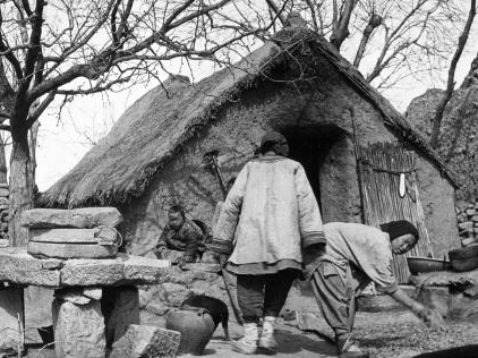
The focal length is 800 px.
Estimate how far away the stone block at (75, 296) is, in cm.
510.5
